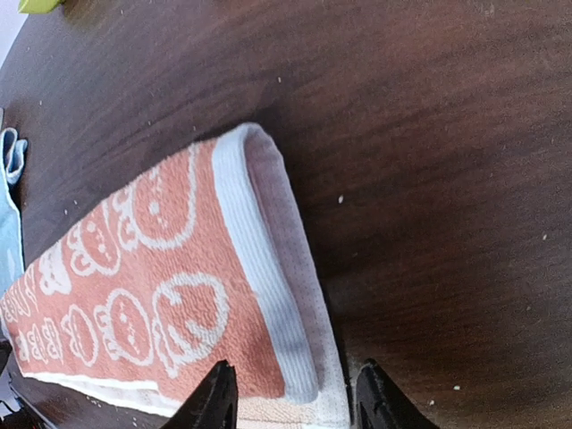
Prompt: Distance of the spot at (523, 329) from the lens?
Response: 7.9cm

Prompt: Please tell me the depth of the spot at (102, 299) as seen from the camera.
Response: 16.3cm

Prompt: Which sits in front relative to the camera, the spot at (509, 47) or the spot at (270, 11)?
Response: the spot at (509, 47)

